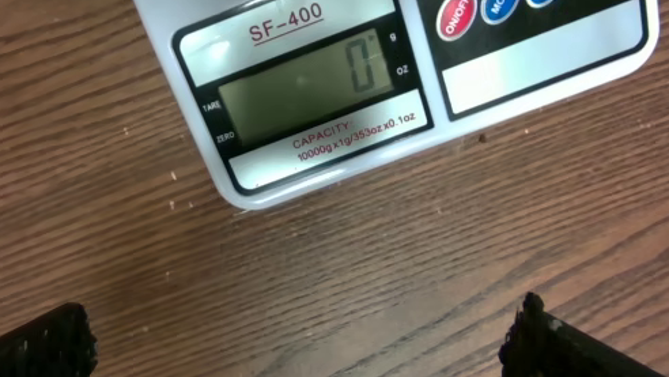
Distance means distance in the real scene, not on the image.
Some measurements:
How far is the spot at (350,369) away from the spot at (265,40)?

I get 13.0 centimeters.

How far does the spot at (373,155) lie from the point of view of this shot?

14.7 centimeters or so.

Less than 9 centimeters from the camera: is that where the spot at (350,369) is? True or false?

False

